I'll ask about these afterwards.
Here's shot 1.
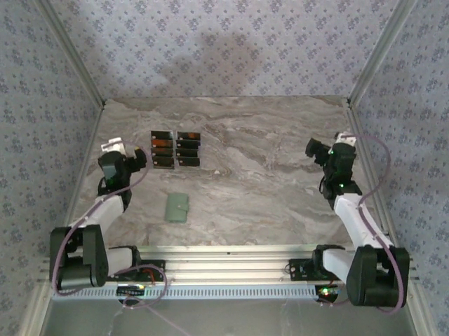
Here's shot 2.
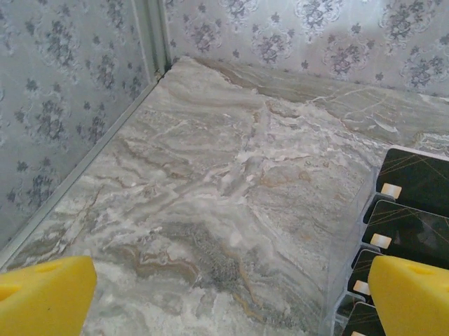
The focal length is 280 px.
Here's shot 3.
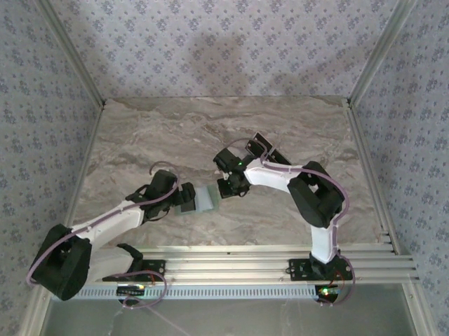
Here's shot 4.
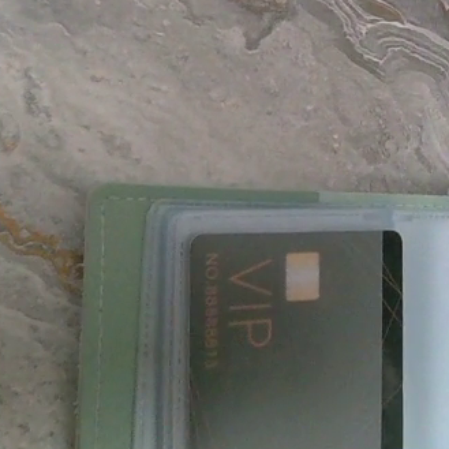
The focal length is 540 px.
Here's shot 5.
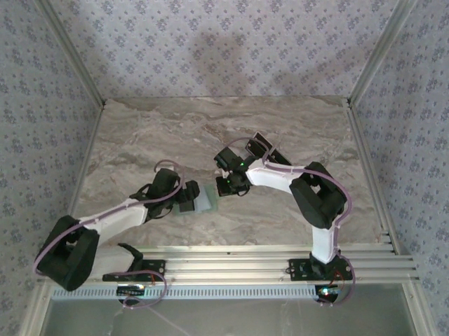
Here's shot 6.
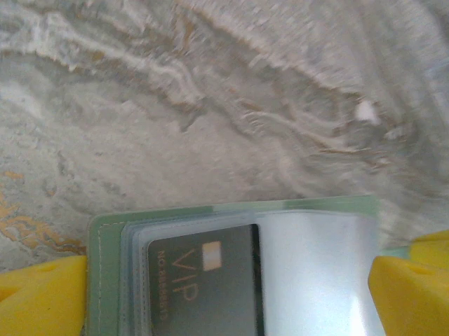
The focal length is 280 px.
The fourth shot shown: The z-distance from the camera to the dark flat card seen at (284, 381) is 120mm.
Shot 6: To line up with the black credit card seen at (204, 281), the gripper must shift left.
